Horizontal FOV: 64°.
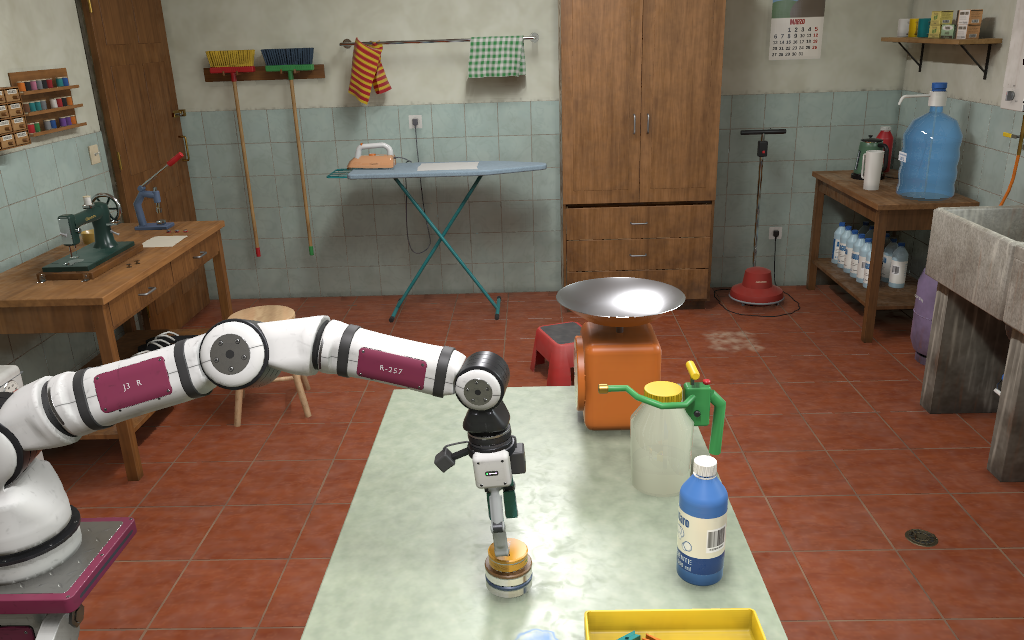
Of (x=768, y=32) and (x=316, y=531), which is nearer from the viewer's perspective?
(x=316, y=531)

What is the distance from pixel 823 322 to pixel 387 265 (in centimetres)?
266.6

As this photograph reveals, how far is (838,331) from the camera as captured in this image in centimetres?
447.7

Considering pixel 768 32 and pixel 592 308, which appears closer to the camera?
pixel 592 308

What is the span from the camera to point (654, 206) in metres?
4.642

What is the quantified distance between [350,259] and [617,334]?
12.368 feet

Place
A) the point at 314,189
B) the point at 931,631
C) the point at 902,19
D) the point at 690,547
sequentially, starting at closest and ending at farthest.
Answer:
the point at 690,547
the point at 931,631
the point at 902,19
the point at 314,189

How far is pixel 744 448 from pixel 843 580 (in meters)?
0.840

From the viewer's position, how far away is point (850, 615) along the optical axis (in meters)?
2.353

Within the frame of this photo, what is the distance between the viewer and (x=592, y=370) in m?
1.695

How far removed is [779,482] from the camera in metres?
3.039

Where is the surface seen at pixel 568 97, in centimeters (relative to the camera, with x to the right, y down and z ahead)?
(30.7, -120.8, 444.7)

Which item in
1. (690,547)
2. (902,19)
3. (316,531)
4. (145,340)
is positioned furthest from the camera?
(902,19)

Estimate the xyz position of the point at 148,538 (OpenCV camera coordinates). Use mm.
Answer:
(-1254, 754, 2827)

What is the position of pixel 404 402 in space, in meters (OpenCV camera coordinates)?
(-0.252, 0.194, 1.923)

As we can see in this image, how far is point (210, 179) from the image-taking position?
510.9 centimetres

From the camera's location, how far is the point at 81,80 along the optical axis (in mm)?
3919

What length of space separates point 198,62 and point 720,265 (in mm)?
3429

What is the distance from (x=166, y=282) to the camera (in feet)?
11.403

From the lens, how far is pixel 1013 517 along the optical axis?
2.782m

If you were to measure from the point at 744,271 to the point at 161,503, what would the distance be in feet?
12.102

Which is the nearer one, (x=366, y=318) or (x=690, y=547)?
(x=690, y=547)

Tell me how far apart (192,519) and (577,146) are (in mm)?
2761
